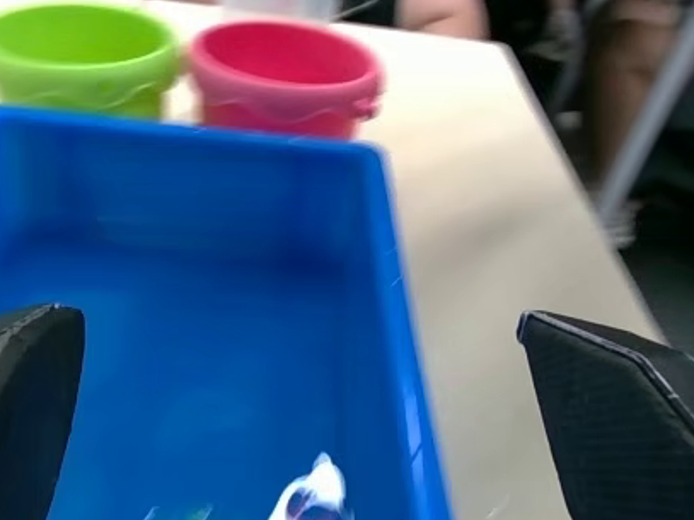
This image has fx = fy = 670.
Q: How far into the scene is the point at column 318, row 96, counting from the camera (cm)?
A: 37.5 cm
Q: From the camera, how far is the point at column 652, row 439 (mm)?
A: 71 mm
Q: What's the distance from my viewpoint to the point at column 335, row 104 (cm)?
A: 38.3 cm
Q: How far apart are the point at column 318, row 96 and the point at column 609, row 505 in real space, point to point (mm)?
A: 324 mm
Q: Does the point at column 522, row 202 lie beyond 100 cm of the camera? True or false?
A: false
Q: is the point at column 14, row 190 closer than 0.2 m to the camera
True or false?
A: false
